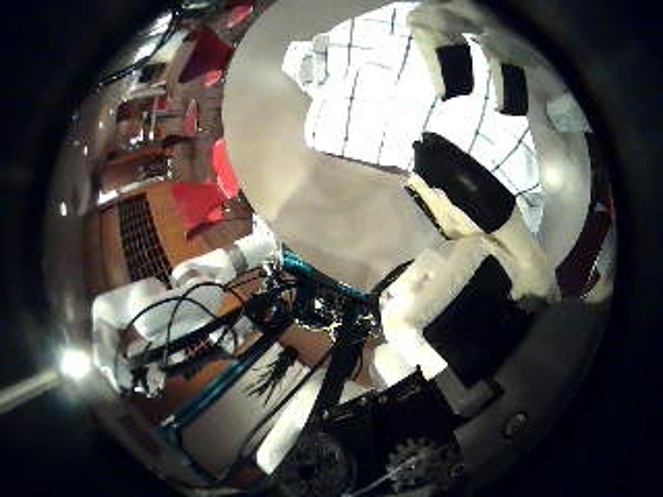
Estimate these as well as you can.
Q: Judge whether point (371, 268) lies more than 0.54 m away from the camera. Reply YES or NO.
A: NO
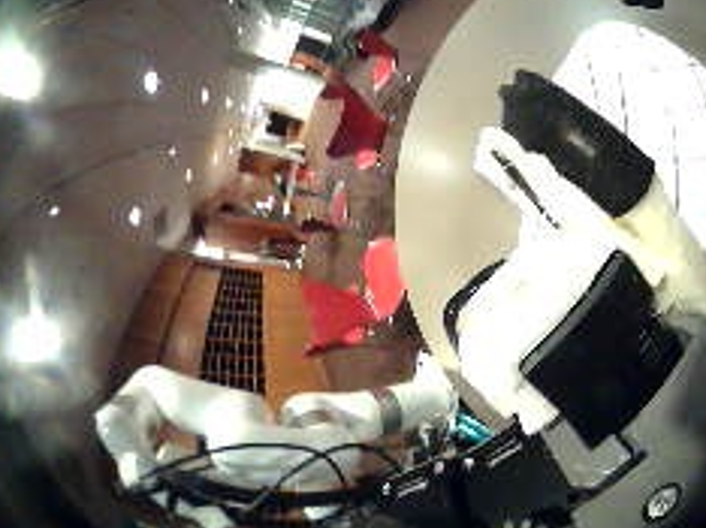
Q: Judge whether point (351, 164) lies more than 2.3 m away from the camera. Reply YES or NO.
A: YES
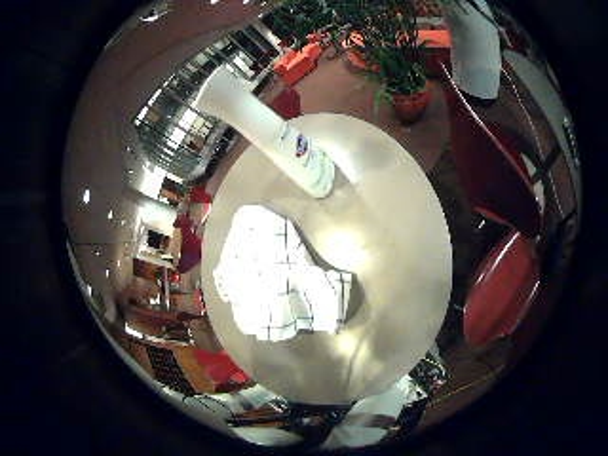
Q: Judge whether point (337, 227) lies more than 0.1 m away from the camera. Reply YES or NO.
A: YES
